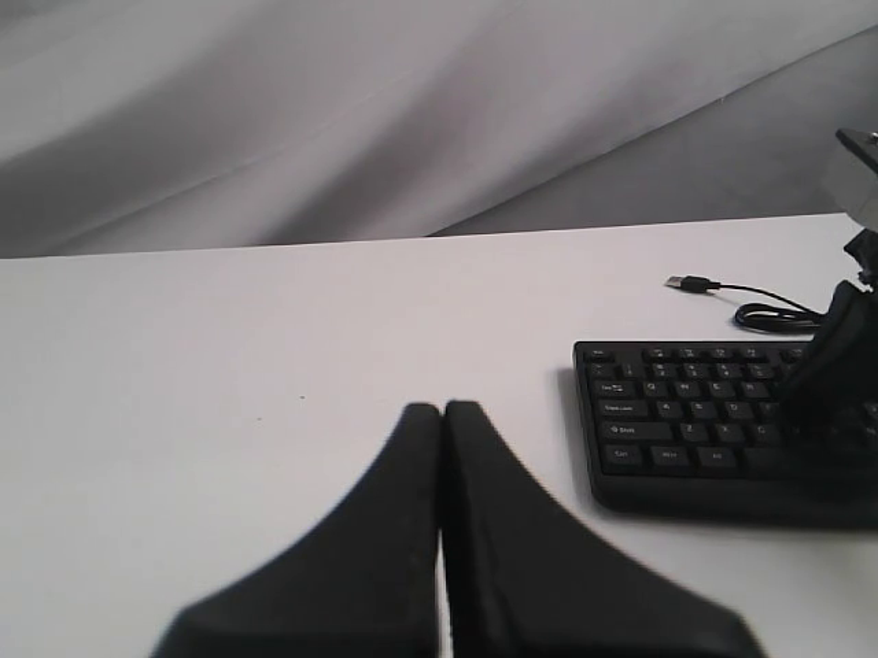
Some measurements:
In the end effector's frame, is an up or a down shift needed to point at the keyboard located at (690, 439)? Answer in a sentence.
To aim directly at the keyboard located at (690, 439), the end effector must shift, in its own frame, down.

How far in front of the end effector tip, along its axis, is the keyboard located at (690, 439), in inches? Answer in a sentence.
The approach depth from the fingertips to the keyboard located at (690, 439) is about 8.6 in.

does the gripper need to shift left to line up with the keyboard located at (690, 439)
No.

